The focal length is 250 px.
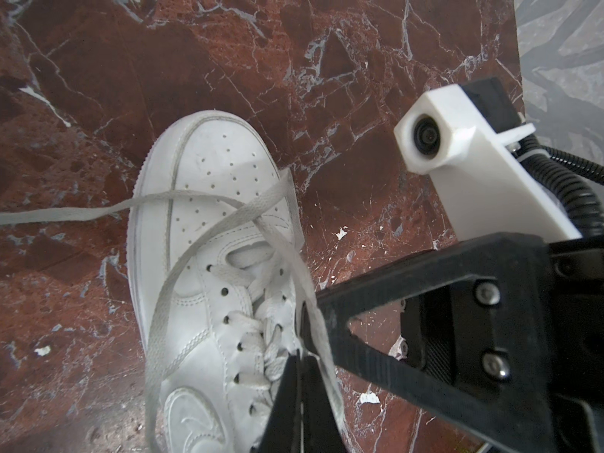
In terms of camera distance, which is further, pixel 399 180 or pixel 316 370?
pixel 399 180

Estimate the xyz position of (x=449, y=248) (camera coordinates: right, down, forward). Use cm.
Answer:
(5.4, 0.8, 9.2)

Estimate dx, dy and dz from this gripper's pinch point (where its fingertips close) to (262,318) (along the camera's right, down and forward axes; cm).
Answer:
(-1.9, -0.8, 3.3)

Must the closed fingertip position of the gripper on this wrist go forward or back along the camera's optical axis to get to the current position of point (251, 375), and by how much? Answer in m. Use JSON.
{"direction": "forward", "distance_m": 0.023}

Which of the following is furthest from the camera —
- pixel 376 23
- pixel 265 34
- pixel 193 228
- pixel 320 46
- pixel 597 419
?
pixel 376 23

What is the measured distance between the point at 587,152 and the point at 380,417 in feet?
1.71

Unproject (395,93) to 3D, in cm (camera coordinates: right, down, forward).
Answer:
(10.4, -13.8, 28.1)

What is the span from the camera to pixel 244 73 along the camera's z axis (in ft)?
0.67

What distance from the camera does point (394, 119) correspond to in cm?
28.0

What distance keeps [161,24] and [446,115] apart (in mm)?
194

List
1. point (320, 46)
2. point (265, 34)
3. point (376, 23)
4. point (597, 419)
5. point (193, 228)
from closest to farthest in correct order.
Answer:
point (597, 419), point (193, 228), point (265, 34), point (320, 46), point (376, 23)

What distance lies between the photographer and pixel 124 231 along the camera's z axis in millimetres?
165

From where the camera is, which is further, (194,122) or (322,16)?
(322,16)

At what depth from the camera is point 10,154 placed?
0.464 feet

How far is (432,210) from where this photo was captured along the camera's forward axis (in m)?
0.31

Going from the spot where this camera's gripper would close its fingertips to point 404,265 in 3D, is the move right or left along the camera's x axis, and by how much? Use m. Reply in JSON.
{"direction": "right", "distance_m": 0.038}

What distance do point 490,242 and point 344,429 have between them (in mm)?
236

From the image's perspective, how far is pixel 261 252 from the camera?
13.5cm

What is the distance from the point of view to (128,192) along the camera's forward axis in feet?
0.55

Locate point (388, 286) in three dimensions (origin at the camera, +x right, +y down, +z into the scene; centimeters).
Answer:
(3.0, 2.0, 8.9)

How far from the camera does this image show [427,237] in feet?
0.99

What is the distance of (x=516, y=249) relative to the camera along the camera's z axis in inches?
3.32

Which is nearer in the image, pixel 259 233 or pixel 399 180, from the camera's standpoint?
pixel 259 233

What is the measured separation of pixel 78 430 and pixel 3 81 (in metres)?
0.19

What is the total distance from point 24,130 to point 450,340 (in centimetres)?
24.5

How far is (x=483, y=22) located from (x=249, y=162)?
0.44 meters

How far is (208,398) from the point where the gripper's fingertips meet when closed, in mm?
59
